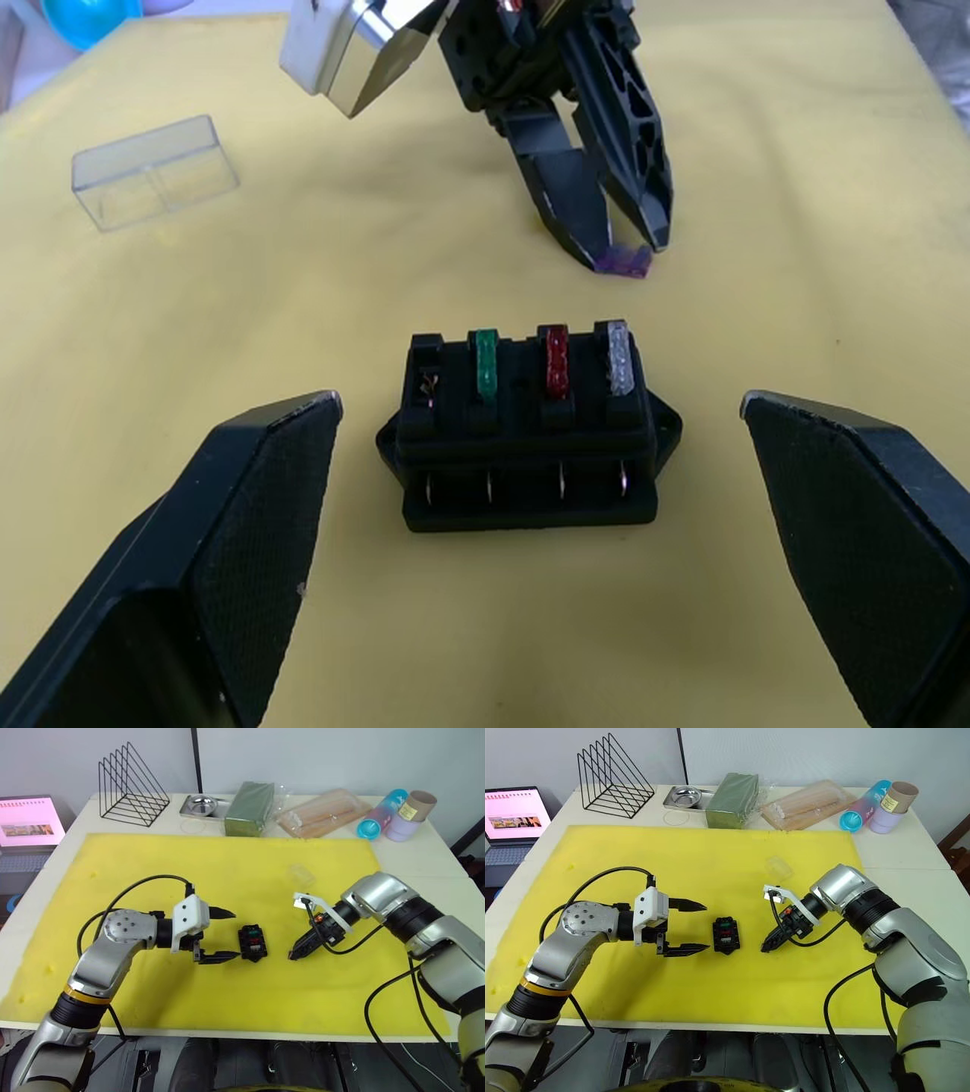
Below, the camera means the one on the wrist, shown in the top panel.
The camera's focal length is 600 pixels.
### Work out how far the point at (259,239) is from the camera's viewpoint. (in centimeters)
roughly 24.6 centimeters

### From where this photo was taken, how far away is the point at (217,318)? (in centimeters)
roughly 21.6 centimeters

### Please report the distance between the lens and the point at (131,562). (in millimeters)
roughly 58 millimeters

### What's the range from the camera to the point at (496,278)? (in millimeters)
roughly 215 millimeters

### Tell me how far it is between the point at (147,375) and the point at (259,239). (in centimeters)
roughly 7.4 centimeters

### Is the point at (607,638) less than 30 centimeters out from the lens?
yes

